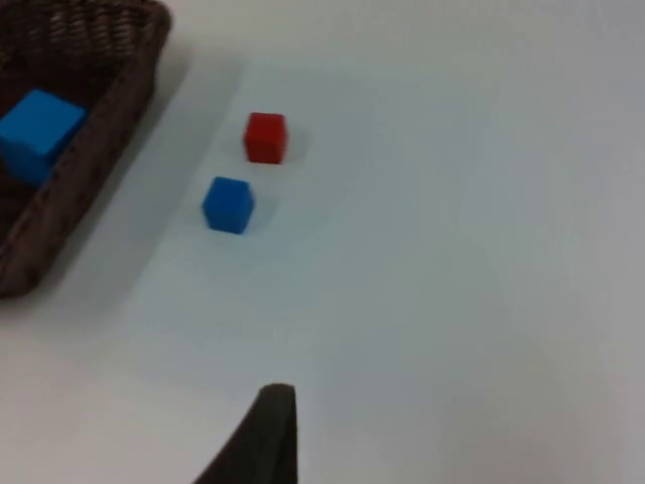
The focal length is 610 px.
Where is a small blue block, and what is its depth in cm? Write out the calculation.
Position in the image: (229, 205)
Endpoints: (223, 230), (233, 178)
Span in pixels = sqrt((233 - 223)**2 + (230 - 178)**2) = 53 px
True span ~ 4.1 cm
Depth = focal length * true span / span in pixels = 610 * 4.1 / 53 = 47.2 cm
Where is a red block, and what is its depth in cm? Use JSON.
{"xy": [267, 137], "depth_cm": 49.5}
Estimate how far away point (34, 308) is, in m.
0.449
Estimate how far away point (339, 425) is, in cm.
39.2
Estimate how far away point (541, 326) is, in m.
0.417
